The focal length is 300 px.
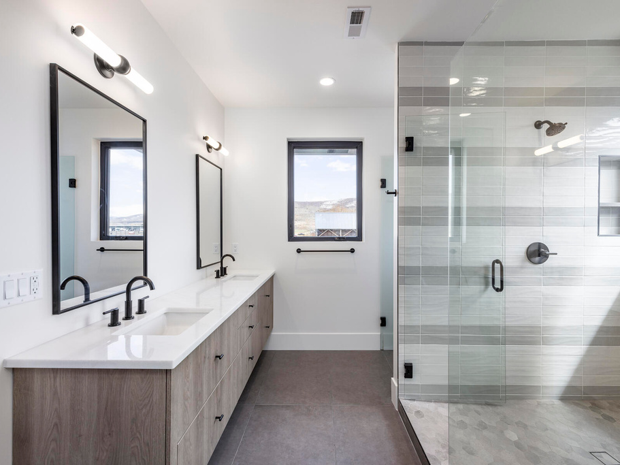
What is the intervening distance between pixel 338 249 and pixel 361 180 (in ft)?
2.60

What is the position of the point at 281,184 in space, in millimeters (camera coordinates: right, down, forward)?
(-301, -513, 3207)

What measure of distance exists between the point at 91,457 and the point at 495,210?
1.70 meters

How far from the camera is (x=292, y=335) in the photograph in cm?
319

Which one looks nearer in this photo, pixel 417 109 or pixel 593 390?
pixel 593 390

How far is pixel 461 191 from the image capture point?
1.44 metres

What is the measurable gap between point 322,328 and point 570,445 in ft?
8.18

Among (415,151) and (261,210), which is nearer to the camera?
(415,151)

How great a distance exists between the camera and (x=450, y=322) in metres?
1.53

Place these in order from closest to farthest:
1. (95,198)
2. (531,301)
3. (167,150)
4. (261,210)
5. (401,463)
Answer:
(531,301) < (95,198) < (401,463) < (167,150) < (261,210)

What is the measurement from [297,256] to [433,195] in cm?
157

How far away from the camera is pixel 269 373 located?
2.67 metres

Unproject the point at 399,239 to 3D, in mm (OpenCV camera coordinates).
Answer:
(643, 54, 2155)

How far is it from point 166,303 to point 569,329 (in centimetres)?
183

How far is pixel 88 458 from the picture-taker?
1.02 metres

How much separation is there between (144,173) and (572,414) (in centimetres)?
208

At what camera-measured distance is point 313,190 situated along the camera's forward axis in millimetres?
3330

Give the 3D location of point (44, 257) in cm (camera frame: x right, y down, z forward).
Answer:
(-97, 9, 112)

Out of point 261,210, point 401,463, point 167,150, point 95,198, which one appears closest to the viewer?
point 95,198

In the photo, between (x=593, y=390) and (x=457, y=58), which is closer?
(x=593, y=390)

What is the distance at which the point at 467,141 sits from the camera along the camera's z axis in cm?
140

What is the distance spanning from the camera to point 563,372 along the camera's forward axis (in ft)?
2.94

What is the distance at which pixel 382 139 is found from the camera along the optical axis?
317 cm
